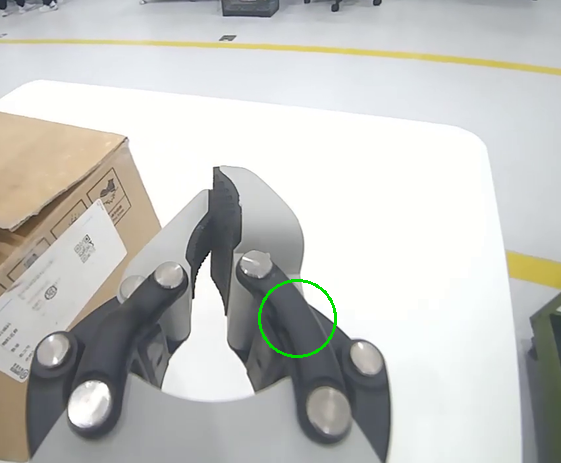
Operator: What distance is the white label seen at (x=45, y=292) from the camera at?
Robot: approx. 7.9 inches
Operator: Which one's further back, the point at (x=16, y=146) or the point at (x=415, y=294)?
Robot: the point at (x=415, y=294)
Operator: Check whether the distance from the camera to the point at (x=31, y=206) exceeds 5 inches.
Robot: yes
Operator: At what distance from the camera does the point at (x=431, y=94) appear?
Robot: approx. 67.6 inches
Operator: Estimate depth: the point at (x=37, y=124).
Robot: approx. 9.9 inches
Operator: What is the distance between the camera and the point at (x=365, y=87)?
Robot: approx. 69.6 inches
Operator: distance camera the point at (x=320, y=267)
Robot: approx. 14.2 inches
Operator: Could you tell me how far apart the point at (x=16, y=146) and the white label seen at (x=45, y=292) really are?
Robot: approx. 5.3 inches
